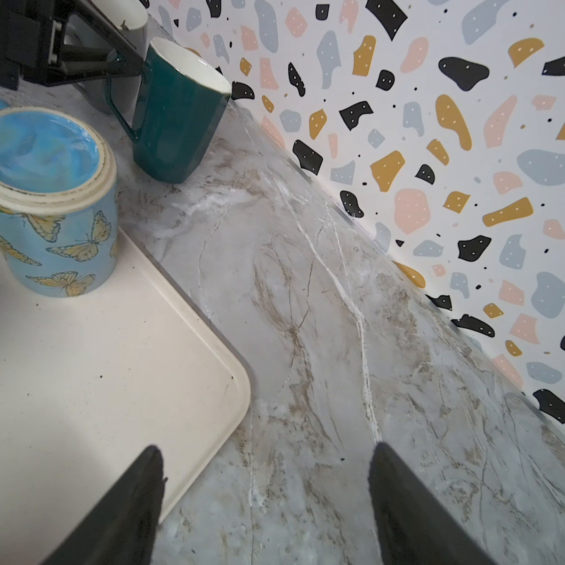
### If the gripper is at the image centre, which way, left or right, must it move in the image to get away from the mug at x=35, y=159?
Right

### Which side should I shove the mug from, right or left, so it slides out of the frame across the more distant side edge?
Left

